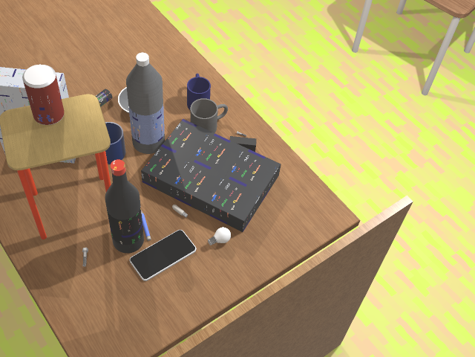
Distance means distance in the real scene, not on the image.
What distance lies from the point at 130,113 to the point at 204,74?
1.206 ft

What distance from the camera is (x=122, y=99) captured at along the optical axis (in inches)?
71.57

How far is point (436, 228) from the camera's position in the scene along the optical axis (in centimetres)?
243.1

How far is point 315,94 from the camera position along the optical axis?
2800mm

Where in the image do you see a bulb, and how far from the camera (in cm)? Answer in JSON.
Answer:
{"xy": [220, 236], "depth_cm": 156.1}

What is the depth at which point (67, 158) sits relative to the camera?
134.2 cm

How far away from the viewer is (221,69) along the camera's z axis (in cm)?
285.3

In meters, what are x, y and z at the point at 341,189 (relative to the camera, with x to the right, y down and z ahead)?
(0.403, 0.042, 2.510)

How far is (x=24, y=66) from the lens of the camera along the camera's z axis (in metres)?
1.898

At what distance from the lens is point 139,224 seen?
1.495 meters

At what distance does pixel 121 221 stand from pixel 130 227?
0.036 meters

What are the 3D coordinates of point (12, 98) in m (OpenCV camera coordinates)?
(-0.527, -0.187, 1.513)

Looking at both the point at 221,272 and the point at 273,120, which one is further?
the point at 273,120

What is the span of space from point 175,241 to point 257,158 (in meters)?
0.311

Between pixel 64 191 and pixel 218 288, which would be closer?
pixel 218 288

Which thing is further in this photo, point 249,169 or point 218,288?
point 249,169

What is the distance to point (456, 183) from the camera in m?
2.564

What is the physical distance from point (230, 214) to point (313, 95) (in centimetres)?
134.3

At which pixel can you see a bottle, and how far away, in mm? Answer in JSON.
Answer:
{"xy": [145, 105], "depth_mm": 1584}
